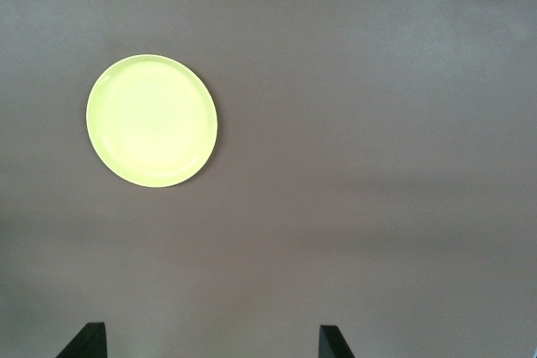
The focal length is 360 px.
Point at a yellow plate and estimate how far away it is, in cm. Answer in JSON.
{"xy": [151, 119], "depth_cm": 52.5}
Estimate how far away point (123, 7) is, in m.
0.48
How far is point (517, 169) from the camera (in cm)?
55.2
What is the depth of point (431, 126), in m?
0.53
